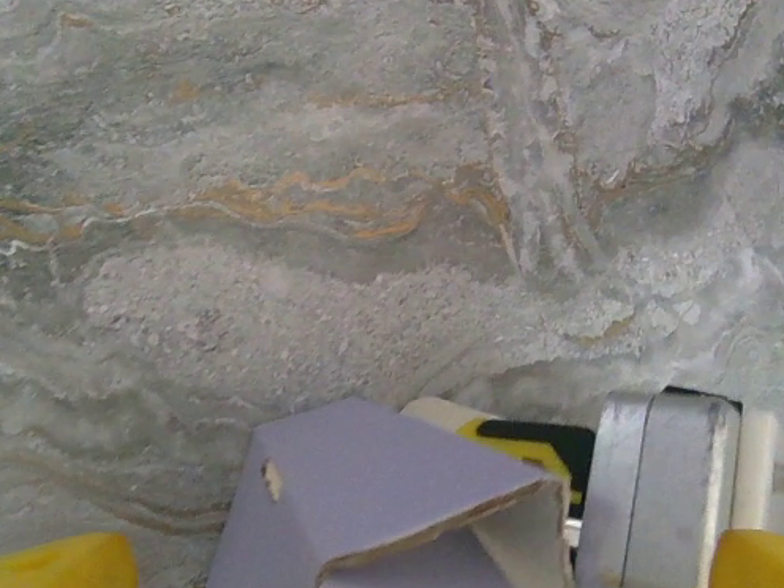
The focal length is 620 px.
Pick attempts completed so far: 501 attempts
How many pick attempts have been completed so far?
501 attempts
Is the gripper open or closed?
Open
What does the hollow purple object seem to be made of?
Cardboard or thick paper
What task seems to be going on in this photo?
The gripper seems to be reaching towards a few objects on a surface, perhaps to pick one up.
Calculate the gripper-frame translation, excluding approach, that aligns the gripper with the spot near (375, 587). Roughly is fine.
left: 0.01 m, then down: 0.01 m
